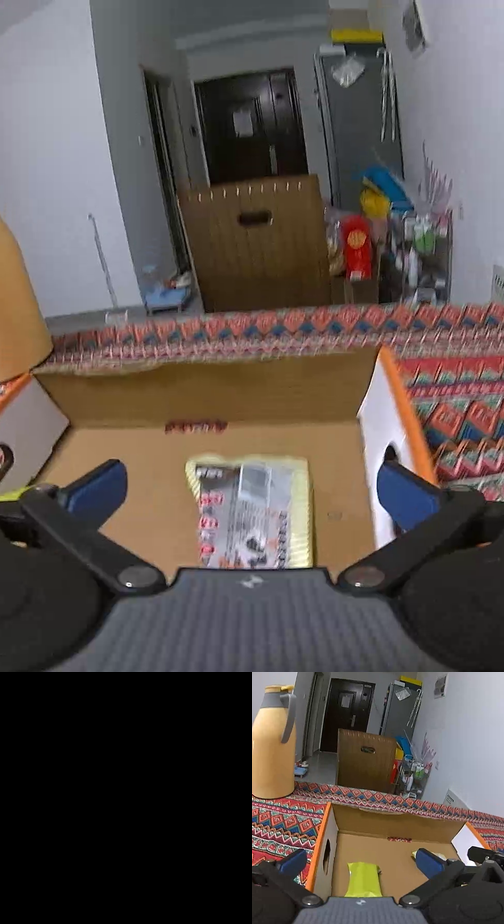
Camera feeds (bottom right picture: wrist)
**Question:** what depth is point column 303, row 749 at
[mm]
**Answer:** 3299 mm

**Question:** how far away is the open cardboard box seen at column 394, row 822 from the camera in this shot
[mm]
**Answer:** 359 mm

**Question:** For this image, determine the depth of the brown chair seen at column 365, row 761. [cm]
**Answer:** 107.3 cm

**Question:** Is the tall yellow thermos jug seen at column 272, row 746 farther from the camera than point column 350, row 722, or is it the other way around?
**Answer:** point column 350, row 722

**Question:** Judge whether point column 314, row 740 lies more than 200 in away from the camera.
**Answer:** no

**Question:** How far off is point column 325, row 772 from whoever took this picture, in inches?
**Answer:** 118.1 in

